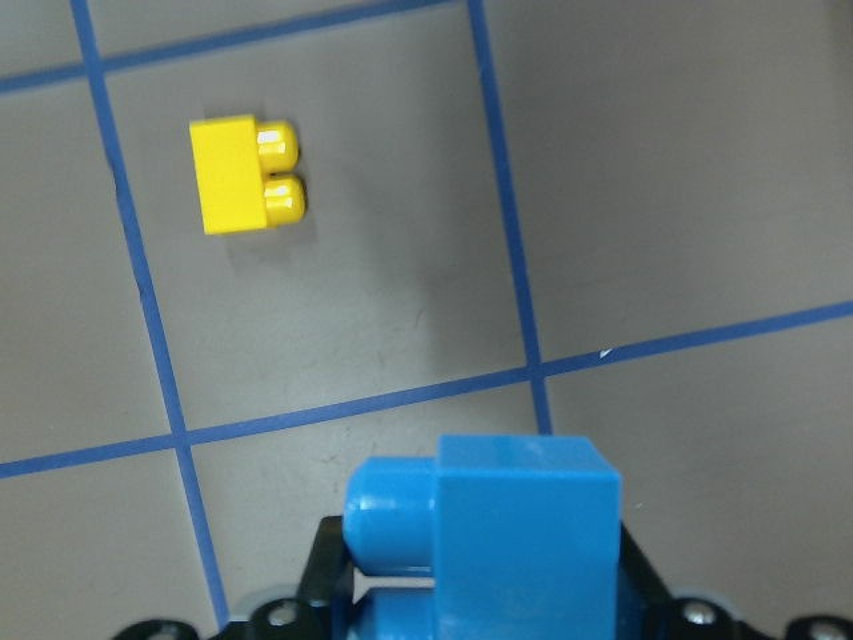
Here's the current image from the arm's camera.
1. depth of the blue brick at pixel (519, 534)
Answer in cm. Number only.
12.4
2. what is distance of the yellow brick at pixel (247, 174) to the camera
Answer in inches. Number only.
14.6
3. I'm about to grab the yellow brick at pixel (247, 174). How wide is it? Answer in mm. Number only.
60
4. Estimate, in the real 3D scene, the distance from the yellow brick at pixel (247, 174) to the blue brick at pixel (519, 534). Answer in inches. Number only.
12.1
